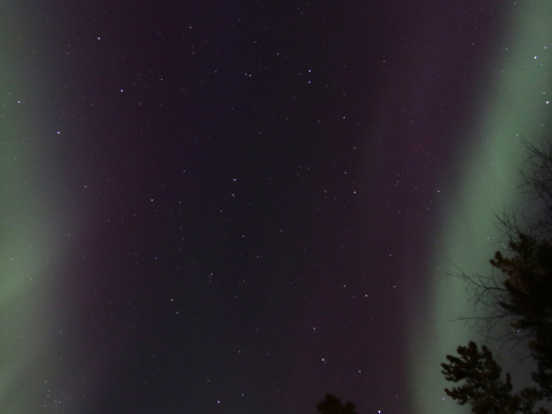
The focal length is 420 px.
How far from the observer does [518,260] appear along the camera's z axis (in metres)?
8.28

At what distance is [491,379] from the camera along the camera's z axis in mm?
17151

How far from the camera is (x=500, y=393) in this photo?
16.5 meters

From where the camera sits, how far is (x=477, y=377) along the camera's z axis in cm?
1753

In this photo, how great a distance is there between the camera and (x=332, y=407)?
1786 centimetres

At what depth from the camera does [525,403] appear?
618 inches

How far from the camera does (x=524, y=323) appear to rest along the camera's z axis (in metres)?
4.62

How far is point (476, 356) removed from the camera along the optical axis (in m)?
18.1
